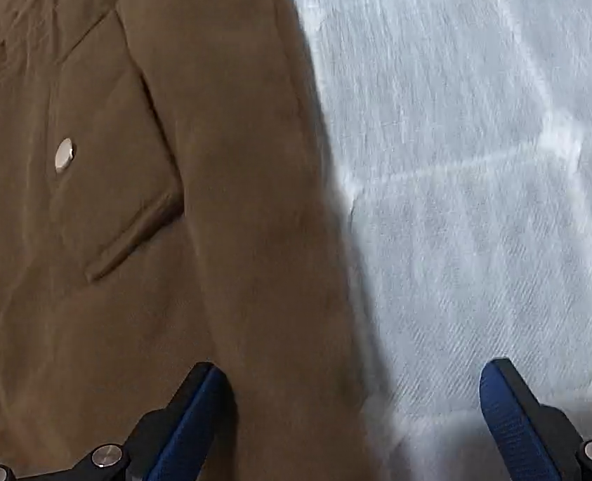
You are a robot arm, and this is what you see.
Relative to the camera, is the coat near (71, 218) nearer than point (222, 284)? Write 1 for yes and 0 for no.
0
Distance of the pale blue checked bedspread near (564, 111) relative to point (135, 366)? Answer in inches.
6.8 in
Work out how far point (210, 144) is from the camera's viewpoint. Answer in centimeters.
14.5 cm
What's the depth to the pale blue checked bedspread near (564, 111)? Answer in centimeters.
11.5 cm
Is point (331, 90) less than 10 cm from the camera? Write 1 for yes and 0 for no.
0
